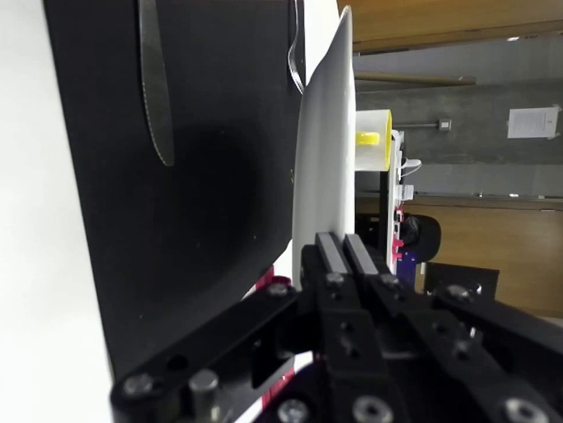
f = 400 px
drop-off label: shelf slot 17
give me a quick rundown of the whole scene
The view is turned sideways, with a dark gripper at the edge of the frame by a white plate seen edge-on. A knife and part of another utensil lie on a black mat on a white surface, and a white mug with a yellow inside is behind the plate. Further back there's a grey wall with paper on it, wood panels and some clutter.
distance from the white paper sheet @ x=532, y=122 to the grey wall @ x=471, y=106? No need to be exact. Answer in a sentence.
I get 0.56 meters.
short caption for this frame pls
Gripper at a table setting
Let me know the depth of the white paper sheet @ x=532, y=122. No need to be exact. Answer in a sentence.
The depth is 3.94 meters.
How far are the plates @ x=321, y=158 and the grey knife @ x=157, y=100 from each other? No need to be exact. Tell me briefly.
Around 0.10 meters.
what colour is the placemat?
The placemat is black.
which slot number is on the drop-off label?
Slot 17
